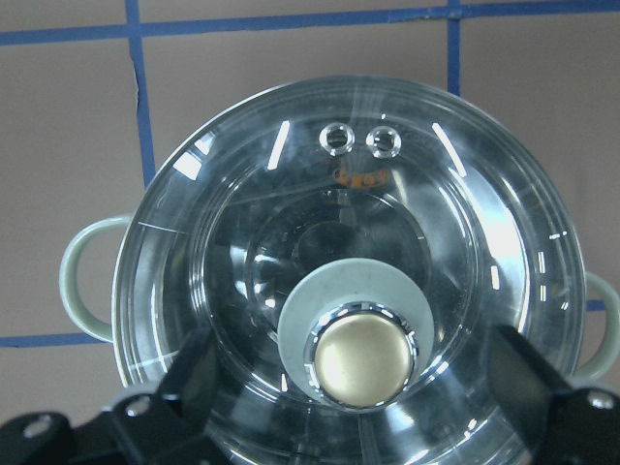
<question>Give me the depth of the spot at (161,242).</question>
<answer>0.234 meters</answer>
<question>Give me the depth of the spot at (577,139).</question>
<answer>0.356 meters</answer>
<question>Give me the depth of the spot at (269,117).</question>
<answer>0.222 meters</answer>
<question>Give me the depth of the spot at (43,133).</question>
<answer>0.349 meters</answer>
